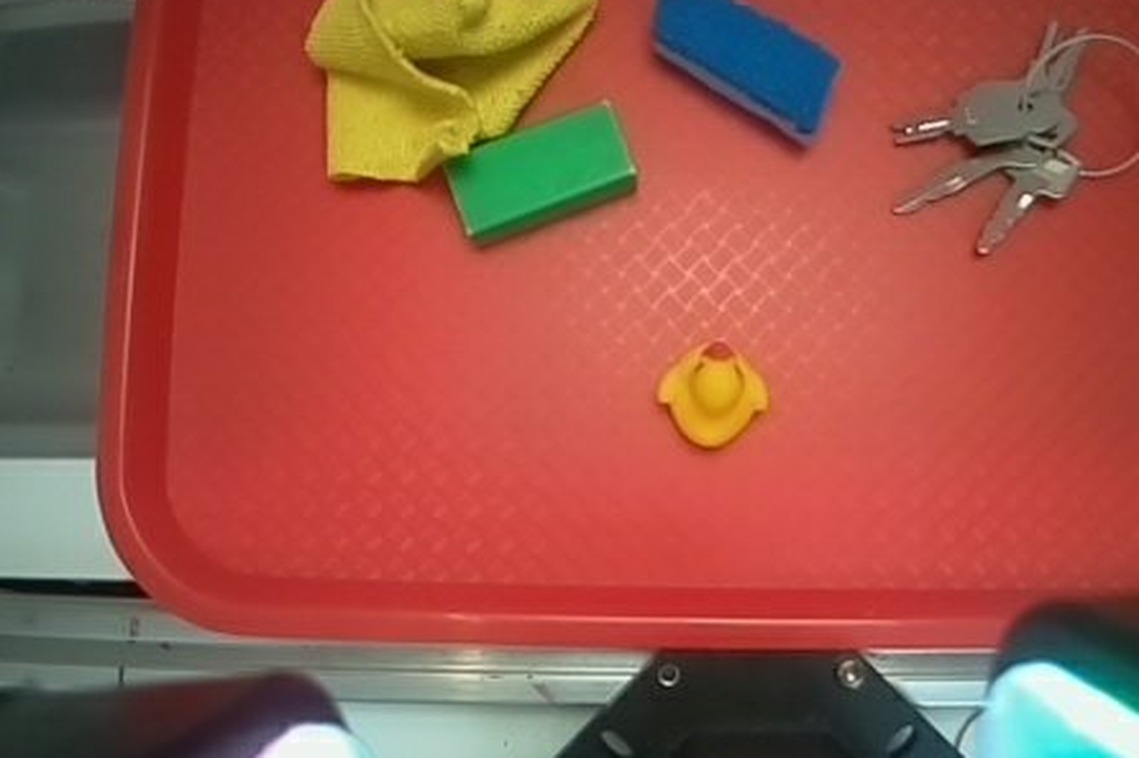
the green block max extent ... 6 centimeters
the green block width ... 3 centimeters
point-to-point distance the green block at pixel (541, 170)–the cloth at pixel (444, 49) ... 5 centimeters
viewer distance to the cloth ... 26 centimeters
